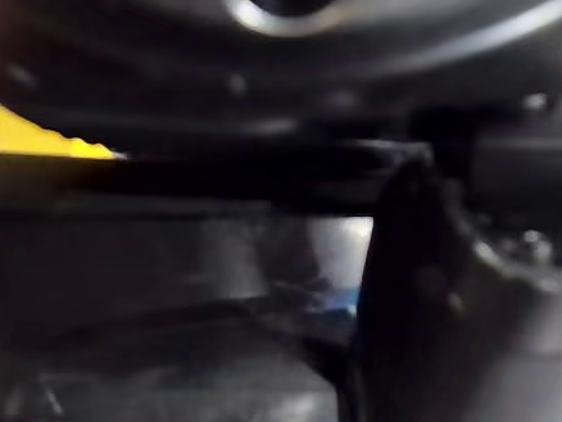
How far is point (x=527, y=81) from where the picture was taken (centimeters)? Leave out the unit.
5.0

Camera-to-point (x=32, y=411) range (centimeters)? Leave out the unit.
9.1

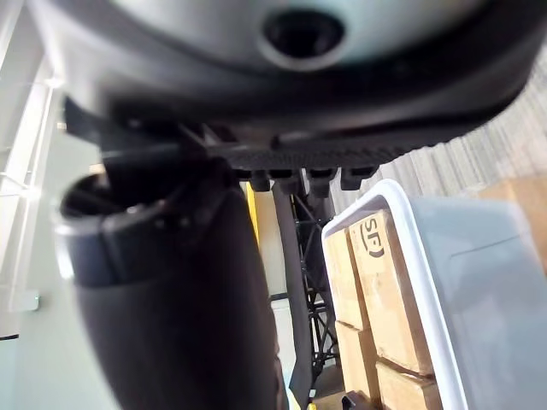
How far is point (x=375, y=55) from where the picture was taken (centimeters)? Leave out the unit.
4.5

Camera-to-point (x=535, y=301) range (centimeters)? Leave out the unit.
44.4

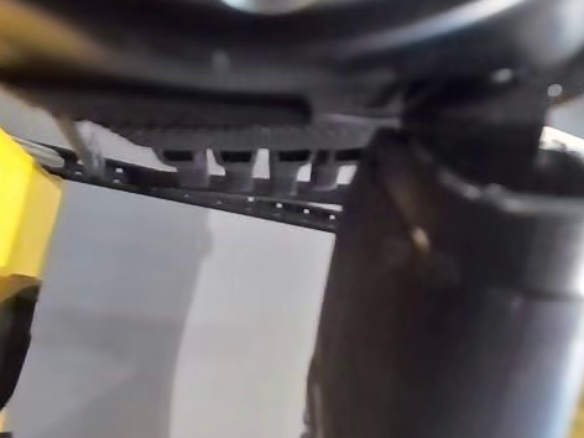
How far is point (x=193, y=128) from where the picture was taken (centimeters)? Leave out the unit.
6.2

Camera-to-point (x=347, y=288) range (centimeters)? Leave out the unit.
6.1

